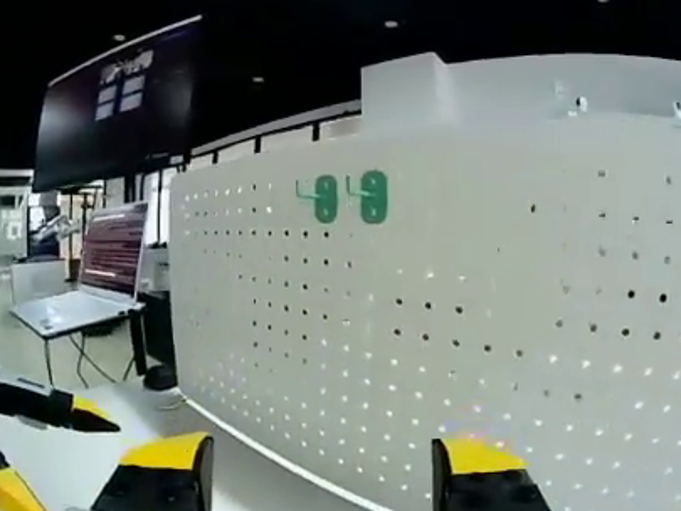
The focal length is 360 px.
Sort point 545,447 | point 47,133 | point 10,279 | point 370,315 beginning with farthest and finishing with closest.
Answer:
point 10,279 → point 47,133 → point 370,315 → point 545,447

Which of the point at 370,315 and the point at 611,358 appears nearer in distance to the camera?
the point at 611,358

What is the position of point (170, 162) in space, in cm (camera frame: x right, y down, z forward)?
(-33.1, -18.9, 63.0)

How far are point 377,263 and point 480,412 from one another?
15.0 cm

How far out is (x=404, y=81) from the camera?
2748 mm

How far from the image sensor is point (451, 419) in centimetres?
25.9

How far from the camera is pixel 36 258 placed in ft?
10.928

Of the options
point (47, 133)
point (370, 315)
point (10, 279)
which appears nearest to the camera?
point (370, 315)

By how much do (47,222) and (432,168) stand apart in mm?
5132

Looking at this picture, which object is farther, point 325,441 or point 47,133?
point 47,133

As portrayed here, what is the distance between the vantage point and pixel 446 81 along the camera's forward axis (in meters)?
2.666

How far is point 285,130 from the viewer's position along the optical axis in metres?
4.215

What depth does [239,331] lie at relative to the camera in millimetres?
416

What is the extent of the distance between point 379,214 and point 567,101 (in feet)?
8.962

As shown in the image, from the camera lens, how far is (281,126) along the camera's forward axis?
13.659 feet

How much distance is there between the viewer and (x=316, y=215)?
0.335 meters

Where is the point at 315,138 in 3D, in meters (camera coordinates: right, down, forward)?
(-0.281, -1.376, 4.023)

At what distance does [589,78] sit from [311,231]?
2.862m

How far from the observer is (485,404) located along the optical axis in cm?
24.3

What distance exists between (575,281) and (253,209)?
32.6 centimetres

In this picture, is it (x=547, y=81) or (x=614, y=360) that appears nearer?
(x=614, y=360)

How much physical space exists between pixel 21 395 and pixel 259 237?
0.968 feet

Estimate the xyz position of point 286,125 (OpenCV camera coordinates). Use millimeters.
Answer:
(-633, -1592, 4096)
